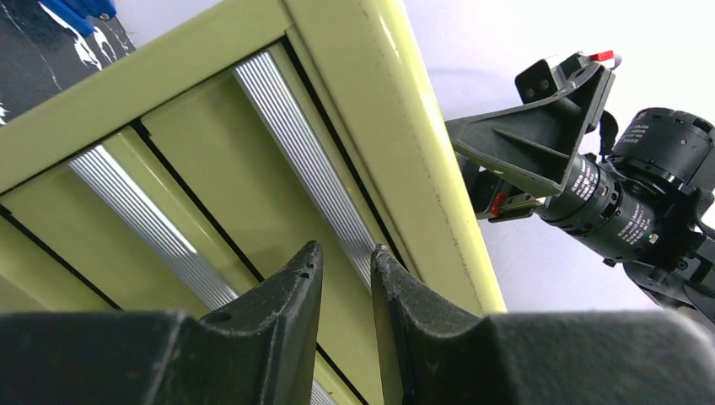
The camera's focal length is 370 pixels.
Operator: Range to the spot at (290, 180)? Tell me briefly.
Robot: Somewhere near 131 millimeters.
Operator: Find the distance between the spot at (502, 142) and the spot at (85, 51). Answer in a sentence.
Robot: It comes to 317 millimeters.
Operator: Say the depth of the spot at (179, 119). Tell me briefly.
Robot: Looks like 113 millimeters.
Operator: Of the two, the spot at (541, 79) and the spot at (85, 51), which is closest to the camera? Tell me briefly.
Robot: Going with the spot at (85, 51).
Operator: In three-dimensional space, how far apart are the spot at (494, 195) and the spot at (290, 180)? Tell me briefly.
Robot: Just about 218 millimeters.
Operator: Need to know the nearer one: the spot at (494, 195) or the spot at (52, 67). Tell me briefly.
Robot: the spot at (52, 67)
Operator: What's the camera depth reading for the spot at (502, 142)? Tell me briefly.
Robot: Looks like 238 millimeters.
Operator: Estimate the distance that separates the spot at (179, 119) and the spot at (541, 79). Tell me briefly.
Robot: About 316 millimeters apart.
